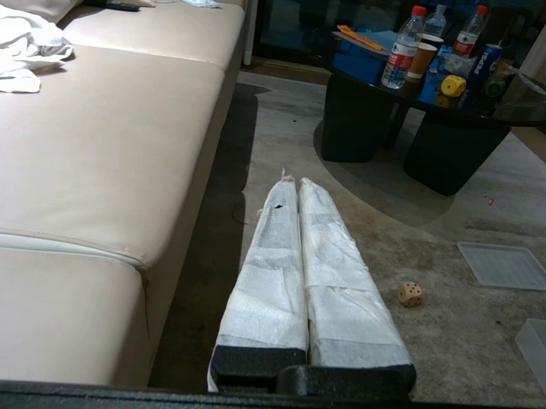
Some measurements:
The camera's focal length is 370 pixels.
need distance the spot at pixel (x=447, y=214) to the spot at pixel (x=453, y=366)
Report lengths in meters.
0.661 meters
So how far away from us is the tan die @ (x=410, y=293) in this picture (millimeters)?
995 millimeters
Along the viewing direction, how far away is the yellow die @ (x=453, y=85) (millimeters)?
1098 millimeters
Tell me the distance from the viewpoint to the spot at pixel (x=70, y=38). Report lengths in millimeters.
1014 millimeters
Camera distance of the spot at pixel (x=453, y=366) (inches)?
35.3 inches
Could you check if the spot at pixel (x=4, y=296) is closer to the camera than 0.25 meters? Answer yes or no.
no
